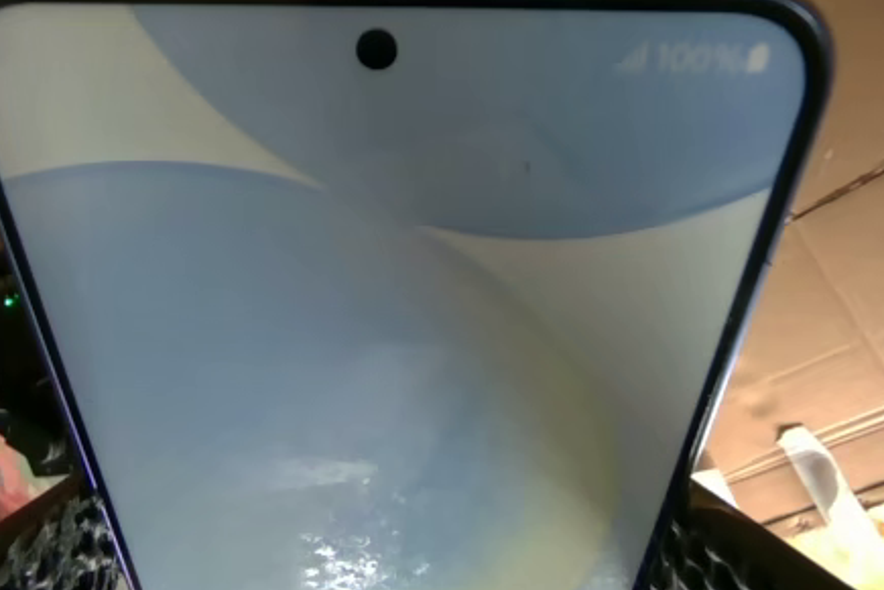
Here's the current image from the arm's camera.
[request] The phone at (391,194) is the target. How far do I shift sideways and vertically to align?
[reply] right: 1 mm / up: 51 mm
